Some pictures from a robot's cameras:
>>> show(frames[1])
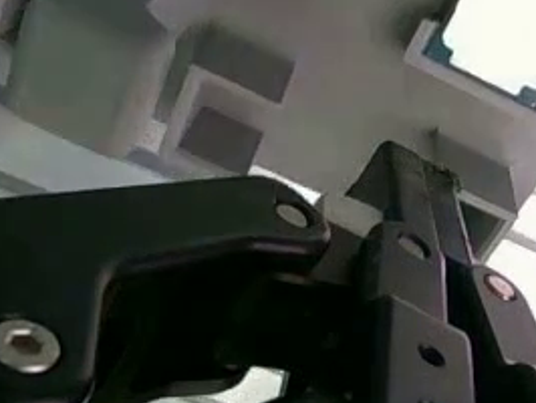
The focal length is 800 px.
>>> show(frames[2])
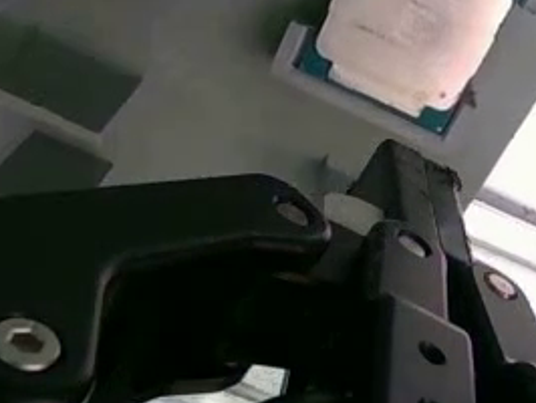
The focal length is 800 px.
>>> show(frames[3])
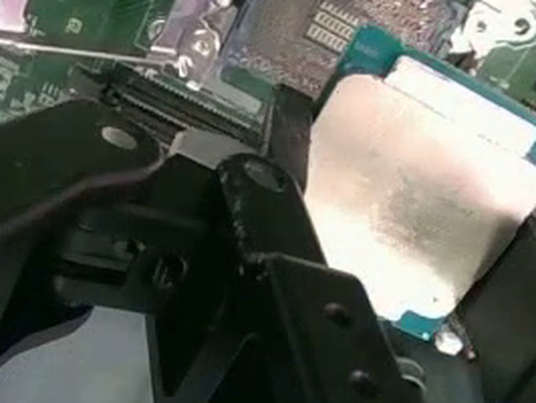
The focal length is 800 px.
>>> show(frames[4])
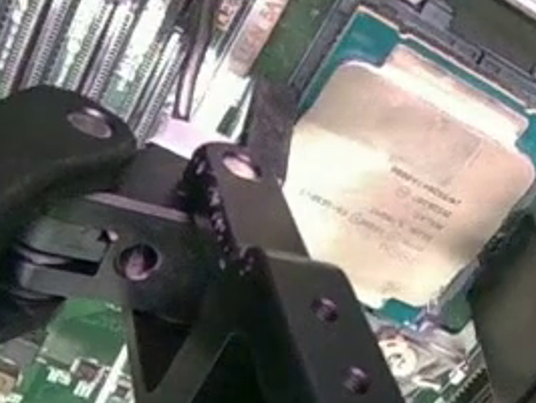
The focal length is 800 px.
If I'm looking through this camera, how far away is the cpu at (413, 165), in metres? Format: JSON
{"value_m": 0.145}

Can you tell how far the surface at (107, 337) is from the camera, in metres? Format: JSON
{"value_m": 0.184}

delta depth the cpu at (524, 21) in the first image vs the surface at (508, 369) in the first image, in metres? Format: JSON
{"value_m": 0.169}

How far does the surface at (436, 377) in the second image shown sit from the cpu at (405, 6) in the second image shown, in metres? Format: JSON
{"value_m": 0.143}

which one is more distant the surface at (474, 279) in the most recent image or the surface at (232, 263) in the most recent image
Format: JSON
{"value": "surface at (474, 279) in the most recent image"}

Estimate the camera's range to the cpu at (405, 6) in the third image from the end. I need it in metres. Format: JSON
{"value_m": 0.210}

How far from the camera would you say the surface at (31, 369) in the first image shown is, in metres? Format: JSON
{"value_m": 0.071}

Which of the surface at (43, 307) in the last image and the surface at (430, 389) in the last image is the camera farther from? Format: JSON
{"value": "surface at (430, 389) in the last image"}

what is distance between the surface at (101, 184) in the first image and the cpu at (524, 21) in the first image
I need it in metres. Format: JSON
{"value_m": 0.189}

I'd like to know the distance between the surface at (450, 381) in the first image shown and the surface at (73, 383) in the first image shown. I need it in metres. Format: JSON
{"value_m": 0.041}

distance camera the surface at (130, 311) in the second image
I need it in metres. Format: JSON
{"value_m": 0.096}

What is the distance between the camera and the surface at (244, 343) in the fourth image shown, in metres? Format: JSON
{"value_m": 0.087}

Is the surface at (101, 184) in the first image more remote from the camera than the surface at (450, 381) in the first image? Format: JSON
{"value": true}

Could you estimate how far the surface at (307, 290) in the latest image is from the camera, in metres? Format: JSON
{"value_m": 0.086}

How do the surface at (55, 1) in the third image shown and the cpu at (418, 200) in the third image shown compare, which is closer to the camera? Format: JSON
{"value": "cpu at (418, 200) in the third image shown"}

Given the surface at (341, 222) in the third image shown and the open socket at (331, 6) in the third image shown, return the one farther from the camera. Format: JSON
{"value": "open socket at (331, 6) in the third image shown"}

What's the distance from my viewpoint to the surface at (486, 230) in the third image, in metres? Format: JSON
{"value_m": 0.143}

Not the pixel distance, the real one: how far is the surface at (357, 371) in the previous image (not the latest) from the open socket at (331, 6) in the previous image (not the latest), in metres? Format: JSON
{"value_m": 0.180}

